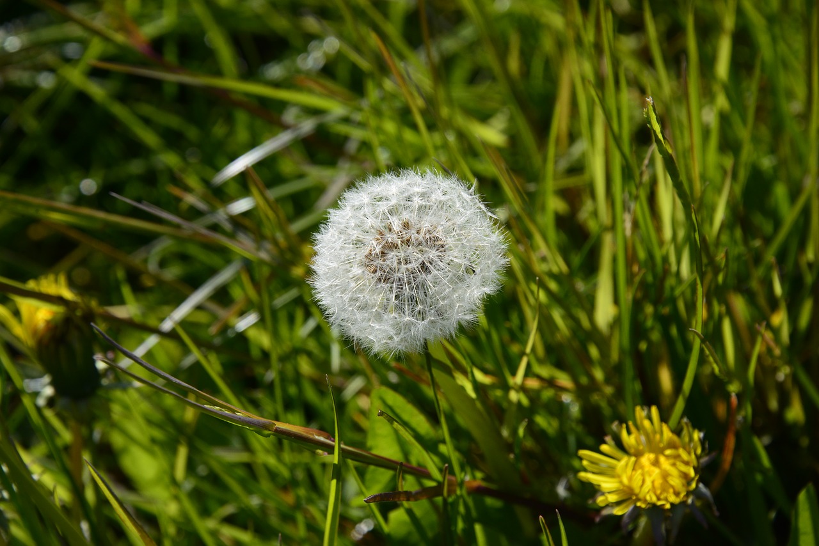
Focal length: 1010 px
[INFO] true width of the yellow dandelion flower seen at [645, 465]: 30 millimeters
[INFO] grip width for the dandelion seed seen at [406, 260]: 46 millimeters
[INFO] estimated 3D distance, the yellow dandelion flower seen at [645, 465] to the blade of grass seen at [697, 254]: 51 millimeters
